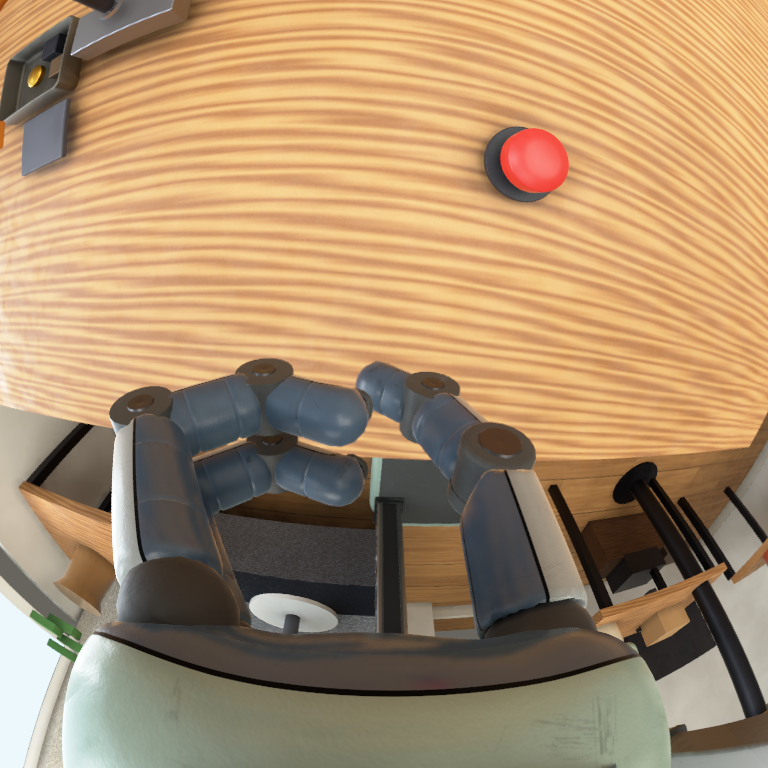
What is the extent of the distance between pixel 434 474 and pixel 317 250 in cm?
93.1

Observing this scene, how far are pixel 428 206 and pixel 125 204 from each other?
298mm

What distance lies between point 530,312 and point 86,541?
4.364 ft

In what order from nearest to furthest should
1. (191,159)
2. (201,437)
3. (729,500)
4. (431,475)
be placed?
(201,437) < (191,159) < (431,475) < (729,500)

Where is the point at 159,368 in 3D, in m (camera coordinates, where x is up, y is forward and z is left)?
(0.017, 0.331, 0.253)

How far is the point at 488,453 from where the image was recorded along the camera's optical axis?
7.9cm

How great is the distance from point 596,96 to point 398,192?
22.4cm

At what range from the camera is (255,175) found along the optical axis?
0.244 metres

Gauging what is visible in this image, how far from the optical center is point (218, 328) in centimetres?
31.1

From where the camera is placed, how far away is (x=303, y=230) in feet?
0.886

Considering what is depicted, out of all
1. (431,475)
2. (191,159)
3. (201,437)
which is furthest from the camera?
(431,475)

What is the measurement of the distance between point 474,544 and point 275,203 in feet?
0.958

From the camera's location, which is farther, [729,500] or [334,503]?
[729,500]

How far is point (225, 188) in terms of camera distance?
24.8 cm

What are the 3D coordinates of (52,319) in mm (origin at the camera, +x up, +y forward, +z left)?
(84, 294, 430)

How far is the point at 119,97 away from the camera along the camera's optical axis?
184 mm

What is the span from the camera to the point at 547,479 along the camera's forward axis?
4.833 feet

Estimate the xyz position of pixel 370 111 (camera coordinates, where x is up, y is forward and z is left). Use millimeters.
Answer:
(223, 221, 11)

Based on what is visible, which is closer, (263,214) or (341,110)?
(341,110)

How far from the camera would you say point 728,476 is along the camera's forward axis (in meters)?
1.624

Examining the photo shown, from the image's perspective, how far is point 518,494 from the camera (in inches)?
2.62

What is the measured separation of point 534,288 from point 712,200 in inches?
11.03

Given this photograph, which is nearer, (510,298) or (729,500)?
(510,298)
